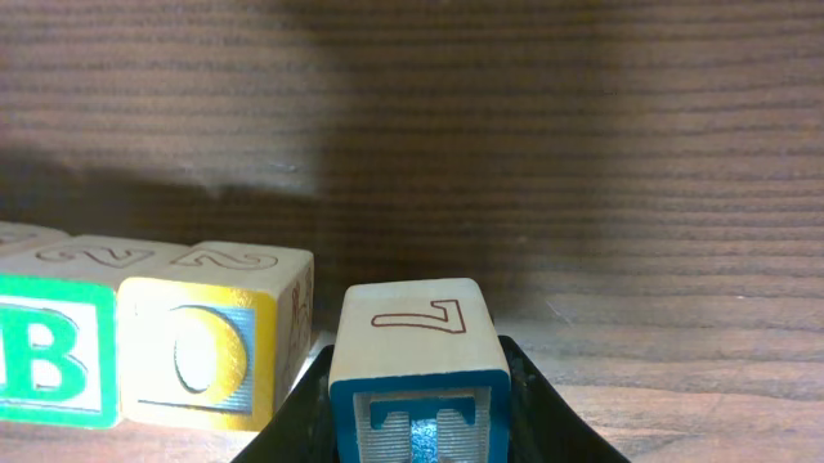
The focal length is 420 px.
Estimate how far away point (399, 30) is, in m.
0.095
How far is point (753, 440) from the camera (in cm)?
11.4
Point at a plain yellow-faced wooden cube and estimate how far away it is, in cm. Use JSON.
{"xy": [215, 310], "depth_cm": 7.6}
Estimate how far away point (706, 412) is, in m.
0.112
